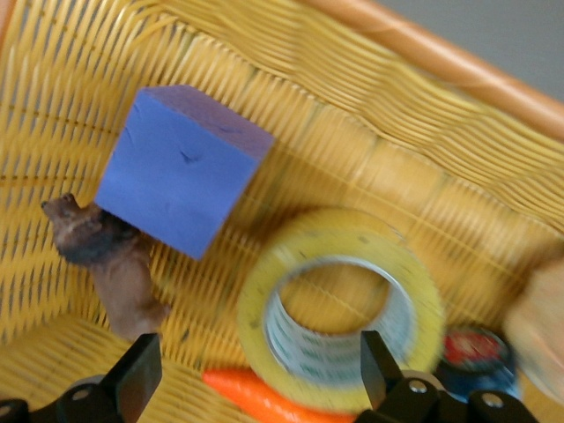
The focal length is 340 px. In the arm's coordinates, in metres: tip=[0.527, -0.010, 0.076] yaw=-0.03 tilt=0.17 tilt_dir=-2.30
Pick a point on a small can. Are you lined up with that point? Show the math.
Small can: at (477, 360)
Where the gripper would land: (268, 311)
Gap right in the picture ≈ 0.119 m
Gap up in the picture ≈ -0.034 m
Picture right, in the arm's axes = (cos(yaw), sin(yaw)) = (cos(-0.03), sin(-0.03)) = (1.000, -0.030)
Picture up, in the arm's axes = (-sin(yaw), cos(yaw)) = (0.030, 1.000)
Move = gap right * picture right + gap up * picture up = 0.119 * (1.000, -0.030) + (-0.034) * (0.030, 1.000) = (0.118, -0.038) m
Target = tip + move = (0.527, -0.010) + (0.118, -0.038) = (0.645, -0.048) m
Distance to move = sqrt(0.118^2 + (-0.038)^2) = 0.124 m
Lined up (within 0.02 m)? 0.124 >= 0.02, so no
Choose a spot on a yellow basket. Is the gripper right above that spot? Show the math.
Yellow basket: at (404, 131)
Where the gripper would land: (268, 311)
Gap right in the picture ≈ 0.071 m
Gap up in the picture ≈ 0.095 m
Picture right, in the arm's axes = (cos(yaw), sin(yaw)) = (cos(-0.03), sin(-0.03)) = (1.000, -0.030)
Picture up, in the arm's axes = (-sin(yaw), cos(yaw)) = (0.030, 1.000)
Move = gap right * picture right + gap up * picture up = 0.071 * (1.000, -0.030) + 0.095 * (0.030, 1.000) = (0.074, 0.093) m
Target = tip + move = (0.527, -0.010) + (0.074, 0.093) = (0.601, 0.083) m
Distance to move = sqrt(0.074^2 + 0.093^2) = 0.119 m
Lined up (within 0.02 m)? 0.119 >= 0.02, so no
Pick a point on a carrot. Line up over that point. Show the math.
Carrot: at (241, 387)
Where the gripper would land: (268, 311)
Gap right in the picture ≈ -0.026 m
Gap up in the picture ≈ -0.078 m
Picture right, in the arm's axes = (cos(yaw), sin(yaw)) = (cos(-0.03), sin(-0.03)) = (1.000, -0.030)
Picture up, in the arm's axes = (-sin(yaw), cos(yaw)) = (0.030, 1.000)
Move = gap right * picture right + gap up * picture up = -0.026 * (1.000, -0.030) + (-0.078) * (0.030, 1.000) = (-0.028, -0.077) m
Target = tip + move = (0.527, -0.010) + (-0.028, -0.077) = (0.499, -0.087) m
Distance to move = sqrt((-0.028)^2 + (-0.077)^2) = 0.082 m
Already lined up (within 0.02 m)? 0.082 >= 0.02, so no
